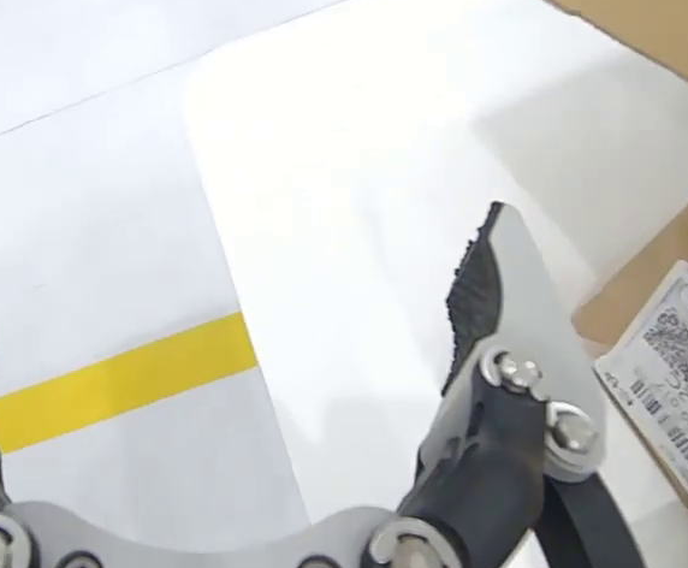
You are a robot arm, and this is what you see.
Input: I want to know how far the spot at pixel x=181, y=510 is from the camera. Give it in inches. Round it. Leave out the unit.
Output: 35
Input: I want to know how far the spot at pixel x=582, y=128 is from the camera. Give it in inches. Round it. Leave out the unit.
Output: 14
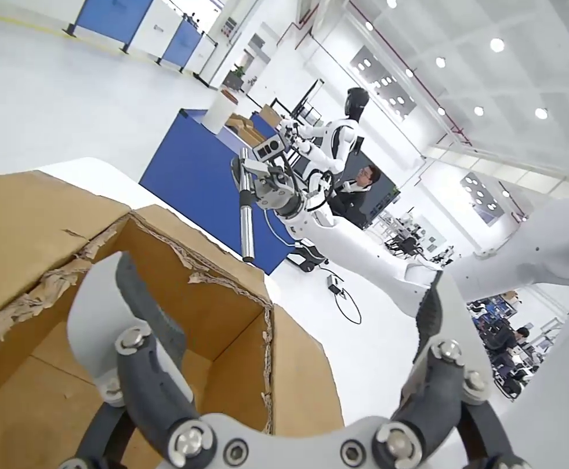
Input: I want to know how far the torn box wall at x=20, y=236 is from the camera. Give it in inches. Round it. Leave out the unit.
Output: 9
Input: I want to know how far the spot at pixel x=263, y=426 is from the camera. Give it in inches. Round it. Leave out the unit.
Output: 10
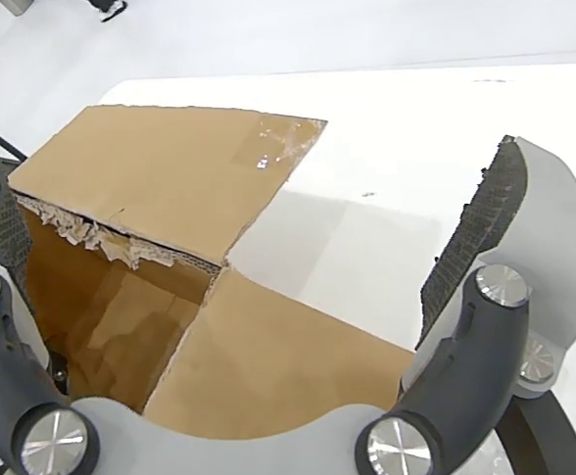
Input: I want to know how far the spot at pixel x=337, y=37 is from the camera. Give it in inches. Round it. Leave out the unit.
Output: 62
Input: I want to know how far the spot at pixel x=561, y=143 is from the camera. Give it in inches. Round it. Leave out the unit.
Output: 15
